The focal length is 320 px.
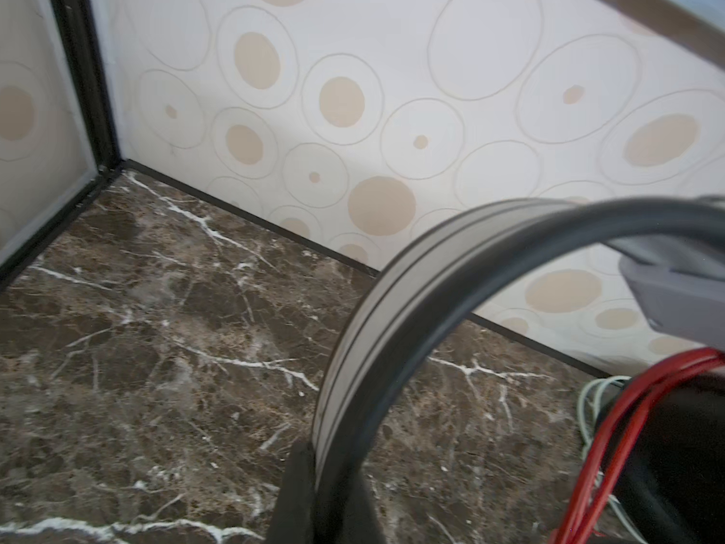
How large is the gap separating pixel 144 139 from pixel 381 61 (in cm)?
37.4

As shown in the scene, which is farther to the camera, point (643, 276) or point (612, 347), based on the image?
point (612, 347)

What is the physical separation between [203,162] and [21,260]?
267 mm

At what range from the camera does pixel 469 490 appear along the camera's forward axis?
1.425ft

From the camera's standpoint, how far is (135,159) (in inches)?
19.51

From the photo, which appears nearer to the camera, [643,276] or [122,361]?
[643,276]

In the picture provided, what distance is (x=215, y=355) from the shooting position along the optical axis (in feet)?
1.25

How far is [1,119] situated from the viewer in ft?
1.03

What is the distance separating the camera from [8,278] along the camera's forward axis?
0.33 metres

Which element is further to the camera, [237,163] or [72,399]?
[237,163]

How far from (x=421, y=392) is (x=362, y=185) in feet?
0.97

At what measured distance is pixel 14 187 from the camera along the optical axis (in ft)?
1.16

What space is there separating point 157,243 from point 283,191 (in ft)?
0.66

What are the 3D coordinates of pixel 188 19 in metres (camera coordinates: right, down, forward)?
(-0.203, -0.273, 0.354)

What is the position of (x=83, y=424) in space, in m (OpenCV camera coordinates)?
(-0.281, 0.144, 0.289)

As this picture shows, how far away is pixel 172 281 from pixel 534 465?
0.56 meters

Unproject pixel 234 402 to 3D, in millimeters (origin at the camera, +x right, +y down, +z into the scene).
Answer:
(-151, 143, 362)

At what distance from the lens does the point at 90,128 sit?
0.43 m

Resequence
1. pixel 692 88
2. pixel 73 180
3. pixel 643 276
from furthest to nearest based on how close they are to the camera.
pixel 73 180 > pixel 692 88 > pixel 643 276

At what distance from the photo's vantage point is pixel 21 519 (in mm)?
240

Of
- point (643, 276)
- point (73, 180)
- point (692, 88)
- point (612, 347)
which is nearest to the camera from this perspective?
point (643, 276)

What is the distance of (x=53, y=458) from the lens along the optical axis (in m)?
0.27

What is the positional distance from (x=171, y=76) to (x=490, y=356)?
2.034ft
